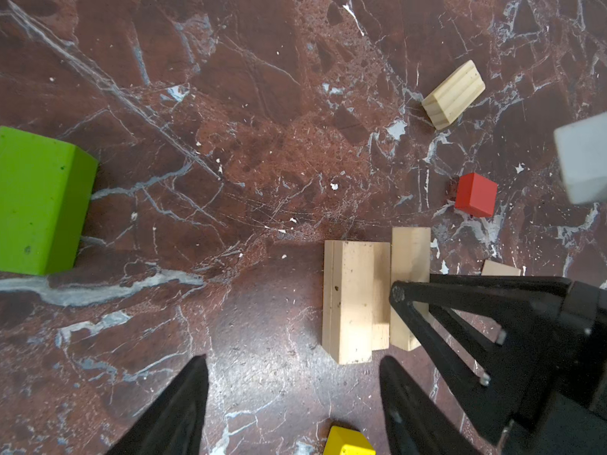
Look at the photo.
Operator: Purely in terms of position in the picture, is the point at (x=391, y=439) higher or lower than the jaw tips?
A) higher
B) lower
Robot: B)
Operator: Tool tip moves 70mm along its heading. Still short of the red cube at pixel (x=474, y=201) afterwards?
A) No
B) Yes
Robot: B)
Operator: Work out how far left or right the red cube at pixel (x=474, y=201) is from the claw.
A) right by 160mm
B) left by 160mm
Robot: A)
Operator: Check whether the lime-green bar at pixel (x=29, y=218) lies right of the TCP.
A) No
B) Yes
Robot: A)
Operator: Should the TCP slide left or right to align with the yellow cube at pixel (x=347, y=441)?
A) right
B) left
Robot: A)
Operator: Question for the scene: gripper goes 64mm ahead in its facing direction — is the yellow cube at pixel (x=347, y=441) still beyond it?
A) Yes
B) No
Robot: B)
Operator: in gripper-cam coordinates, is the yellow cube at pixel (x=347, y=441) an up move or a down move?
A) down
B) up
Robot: A)
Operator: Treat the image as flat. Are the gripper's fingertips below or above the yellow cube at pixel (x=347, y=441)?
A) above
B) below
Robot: A)
